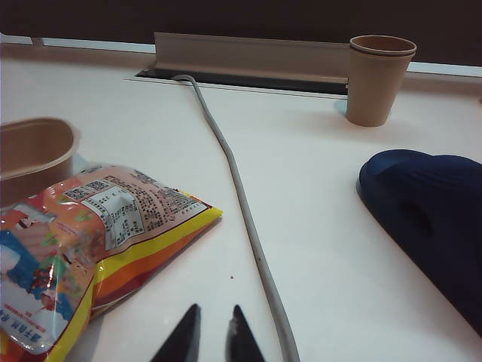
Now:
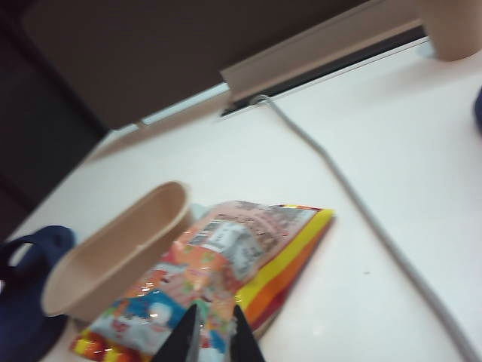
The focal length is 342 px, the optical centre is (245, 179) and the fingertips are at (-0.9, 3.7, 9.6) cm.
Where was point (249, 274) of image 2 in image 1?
[121, 246]
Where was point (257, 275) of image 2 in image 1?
[127, 250]
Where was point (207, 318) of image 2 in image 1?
[61, 279]
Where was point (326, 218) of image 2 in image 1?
[213, 216]
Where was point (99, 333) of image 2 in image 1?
out of view
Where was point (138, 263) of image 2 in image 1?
out of view
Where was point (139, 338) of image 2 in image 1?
out of view
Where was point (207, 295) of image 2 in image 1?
[69, 255]
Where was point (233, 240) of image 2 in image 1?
[118, 208]
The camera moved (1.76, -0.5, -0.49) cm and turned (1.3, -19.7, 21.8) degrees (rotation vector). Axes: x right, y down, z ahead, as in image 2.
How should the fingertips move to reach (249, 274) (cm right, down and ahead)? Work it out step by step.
Same point in image 1: (121, 246)
Lens distortion: small
Without the rotation = (121, 246) rotated by (-1.3, 19.7, -21.8) degrees = (274, 269)
Shift in x = 274 - 249 = 25 px
Pixels from centre = 274 - 245 = 29 px
Depth = (focal length × move right - pixels from centre × move ahead) / shift = (342 × 1.76 - 29 × (-0.49)) / 25 = (601.92 - (-14.21)) / 25 = 616.13 / 25 = 24.6 cm
Right of the camera = (x - centre x) × depth / focal length = (249 - 245) × 24.6 / 342 = 0.3 cm
Down from the camera = (y - centre y) × depth / focal length = (274 - 179) × 24.6 / 342 = 6.8 cm
From the fingertips = (right, down, depth) - fingertips = (0.3, 6.8, 24.6) - (-0.9, 3.7, 9.6) = (1.2, 3.1, 15.0) cm
Would closing now pinch that exact spot? no
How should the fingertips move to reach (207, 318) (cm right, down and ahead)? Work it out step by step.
Same point in image 1: (61, 279)
Lens distortion: small
Without the rotation = (61, 279) rotated by (-1.3, 19.7, -21.8) degrees = (235, 313)
Shift in x = 235 - 207 = 28 px
Pixels from centre = 235 - 245 = -10 px
Depth = (focal length × move right - pixels from centre × move ahead) / shift = (342 × 1.76 - (-10) × (-0.49)) / 28 = (601.92 - 4.9) / 28 = 597.02 / 28 = 21.3 cm
Right of the camera = (x - centre x) × depth / focal length = (207 - 245) × 21.3 / 342 = -2.4 cm
Down from the camera = (y - centre y) × depth / focal length = (318 - 179) × 21.3 / 342 = 8.7 cm
From the fingertips = (right, down, depth) - fingertips = (-2.4, 8.7, 21.3) - (-0.9, 3.7, 9.6) = (-1.5, 5.0, 11.7) cm
Would closing now pinch that exact spot? no
